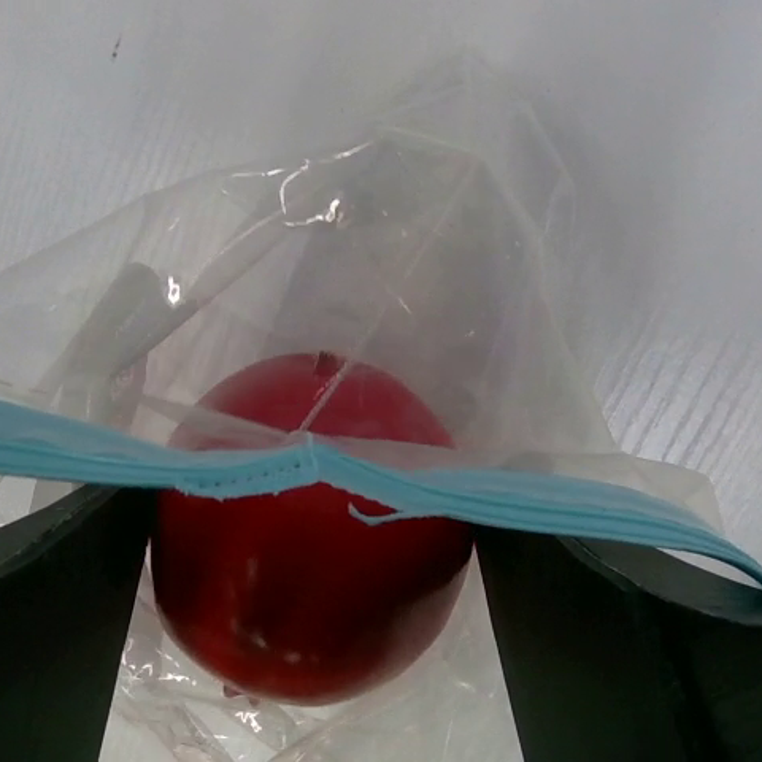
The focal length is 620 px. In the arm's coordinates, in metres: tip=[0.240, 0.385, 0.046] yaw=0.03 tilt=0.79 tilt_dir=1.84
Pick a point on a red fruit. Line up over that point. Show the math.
Red fruit: pixel (310, 604)
Where the gripper would land: (309, 470)
Error right in the image: about 0.010 m
Error up in the image: about -0.013 m
Image right, in the arm's axes = (cos(yaw), sin(yaw)) = (cos(0.03), sin(0.03)) = (1.000, 0.030)
Image up, in the arm's axes = (-sin(yaw), cos(yaw)) = (-0.030, 1.000)
Move = error right * image right + error up * image up = 0.010 * (1.000, 0.030) + (-0.013) * (-0.030, 1.000) = (0.010, -0.013) m
New position = tip + move = (0.240, 0.385) + (0.010, -0.013) = (0.250, 0.372) m
Distance to move = sqrt(0.010^2 + (-0.013)^2) = 0.016 m
Already lined up (within 0.02 m)? 0.016 < 0.02, so yes
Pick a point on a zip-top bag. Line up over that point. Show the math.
Zip-top bag: pixel (421, 238)
Where the gripper would land: (309, 470)
Error right in the image: about 0.023 m
Error up in the image: about 0.058 m
Image right, in the arm's axes = (cos(yaw), sin(yaw)) = (cos(0.03), sin(0.03)) = (1.000, 0.030)
Image up, in the arm's axes = (-sin(yaw), cos(yaw)) = (-0.030, 1.000)
Move = error right * image right + error up * image up = 0.023 * (1.000, 0.030) + 0.058 * (-0.030, 1.000) = (0.021, 0.059) m
New position = tip + move = (0.240, 0.385) + (0.021, 0.059) = (0.261, 0.444) m
Distance to move = sqrt(0.021^2 + 0.059^2) = 0.063 m
Already lined up (within 0.02 m)? 0.063 >= 0.02, so no
